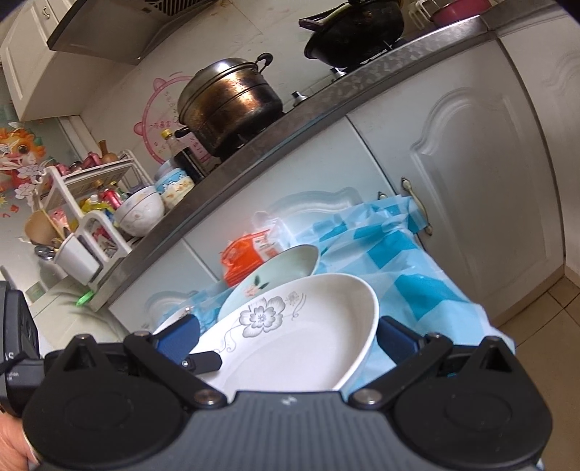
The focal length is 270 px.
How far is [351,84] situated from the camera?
1.206 ft

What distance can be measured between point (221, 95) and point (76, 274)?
1.973 ft

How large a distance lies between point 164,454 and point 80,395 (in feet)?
0.096

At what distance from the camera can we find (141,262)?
0.555 m

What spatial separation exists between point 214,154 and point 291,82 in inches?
17.02

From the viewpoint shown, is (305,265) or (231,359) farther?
(305,265)

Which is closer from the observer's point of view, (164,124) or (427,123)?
(427,123)

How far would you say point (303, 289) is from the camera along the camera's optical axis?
201 millimetres

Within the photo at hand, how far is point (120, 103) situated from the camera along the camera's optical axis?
0.882 metres

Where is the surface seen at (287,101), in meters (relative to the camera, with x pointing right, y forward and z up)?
(-0.005, 0.851, 0.535)

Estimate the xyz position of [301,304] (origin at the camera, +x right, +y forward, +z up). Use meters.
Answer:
(0.010, 0.196, -0.038)

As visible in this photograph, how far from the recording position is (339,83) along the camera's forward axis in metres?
0.369

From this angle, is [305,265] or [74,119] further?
[74,119]

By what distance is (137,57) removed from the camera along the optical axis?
0.770 metres

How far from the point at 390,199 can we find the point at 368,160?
0.081 meters

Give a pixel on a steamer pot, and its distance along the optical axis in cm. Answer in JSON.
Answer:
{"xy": [228, 101], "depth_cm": 56.0}

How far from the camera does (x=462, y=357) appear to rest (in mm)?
73

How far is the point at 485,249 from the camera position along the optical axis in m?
0.487
